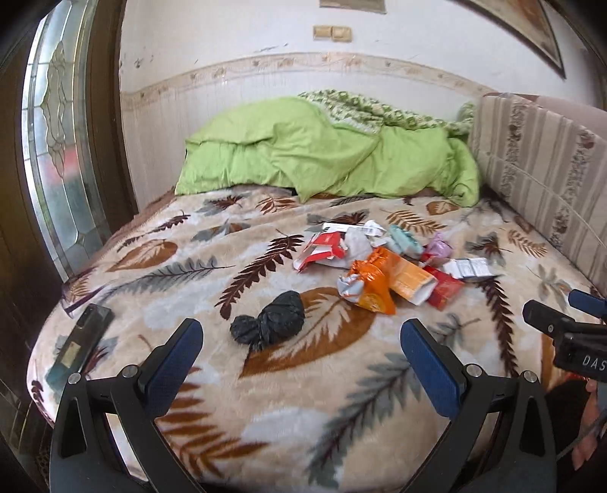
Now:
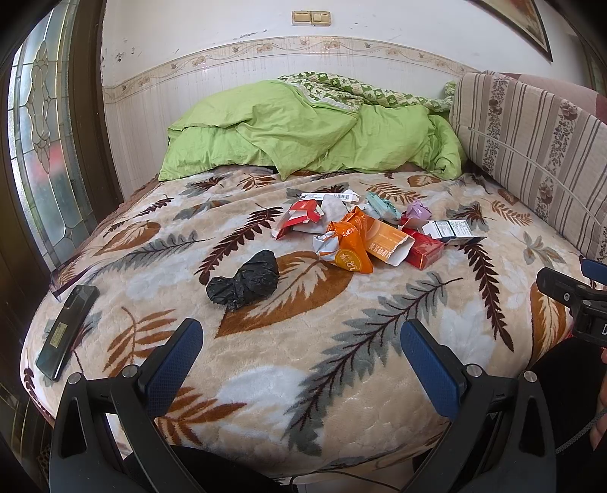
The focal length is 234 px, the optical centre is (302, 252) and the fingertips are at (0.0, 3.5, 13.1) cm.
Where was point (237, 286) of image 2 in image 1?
[263, 329]
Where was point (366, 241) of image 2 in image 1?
[389, 279]
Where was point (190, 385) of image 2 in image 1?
[214, 423]
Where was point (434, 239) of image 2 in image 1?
[455, 279]
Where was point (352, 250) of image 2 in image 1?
[376, 294]
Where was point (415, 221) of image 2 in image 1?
[437, 259]
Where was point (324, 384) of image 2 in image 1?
[346, 427]
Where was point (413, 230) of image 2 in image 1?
[434, 267]
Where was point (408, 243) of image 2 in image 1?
[430, 283]
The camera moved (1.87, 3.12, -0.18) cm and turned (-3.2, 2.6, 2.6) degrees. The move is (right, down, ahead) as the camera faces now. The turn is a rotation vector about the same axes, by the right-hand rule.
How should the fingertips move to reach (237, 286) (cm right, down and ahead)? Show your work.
In image 1: (263, 329)
Lens distortion: too large to triangulate
Depth ≈ 22.2 cm
Right of the camera ≈ -6.4 cm
Down from the camera ≈ 3.4 cm
From the fingertips = (right, down, depth) − fingertips = (-6.4, 3.4, 22.2) − (0.0, 3.5, 13.1) = (-6.4, -0.1, 9.1) cm
Would the fingertips close on that exact spot? no
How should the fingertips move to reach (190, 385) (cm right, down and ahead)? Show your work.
In image 1: (214, 423)
Lens distortion: too large to triangulate
Depth ≈ 16.2 cm
Right of the camera ≈ -9.7 cm
Down from the camera ≈ 11.6 cm
From the fingertips = (right, down, depth) − fingertips = (-9.7, 11.6, 16.2) − (0.0, 3.5, 13.1) = (-9.7, 8.1, 3.1) cm
Would the fingertips close on that exact spot? no
